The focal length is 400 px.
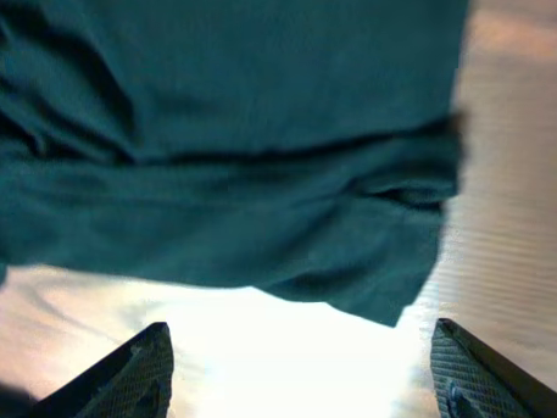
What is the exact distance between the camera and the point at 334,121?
0.20 meters

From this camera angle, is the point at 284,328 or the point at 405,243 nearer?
the point at 405,243

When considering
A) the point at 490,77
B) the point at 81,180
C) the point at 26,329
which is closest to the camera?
the point at 490,77

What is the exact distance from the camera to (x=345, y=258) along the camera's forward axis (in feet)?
0.75

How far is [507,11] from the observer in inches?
6.38

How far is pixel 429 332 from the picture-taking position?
25.3 cm

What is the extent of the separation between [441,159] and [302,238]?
0.290ft

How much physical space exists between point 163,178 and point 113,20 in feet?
0.29

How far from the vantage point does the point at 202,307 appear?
0.979 feet

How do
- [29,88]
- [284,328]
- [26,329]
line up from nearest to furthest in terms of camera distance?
1. [29,88]
2. [284,328]
3. [26,329]

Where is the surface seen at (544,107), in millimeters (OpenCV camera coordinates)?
(123, -47, 175)

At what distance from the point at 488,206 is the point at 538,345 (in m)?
0.10

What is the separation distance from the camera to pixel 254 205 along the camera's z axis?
23.3 centimetres

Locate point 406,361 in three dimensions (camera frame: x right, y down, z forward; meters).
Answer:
(0.089, 0.106, 0.270)

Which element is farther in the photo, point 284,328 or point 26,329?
point 26,329

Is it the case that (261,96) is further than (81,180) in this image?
No

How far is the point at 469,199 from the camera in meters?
0.20

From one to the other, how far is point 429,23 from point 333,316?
186mm

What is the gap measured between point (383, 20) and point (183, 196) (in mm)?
148

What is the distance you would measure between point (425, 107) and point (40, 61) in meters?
0.21

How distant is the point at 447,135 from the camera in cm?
19.0

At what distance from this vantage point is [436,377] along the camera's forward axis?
92 mm

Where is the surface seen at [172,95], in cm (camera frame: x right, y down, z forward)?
(-5.8, -6.2, 21.9)
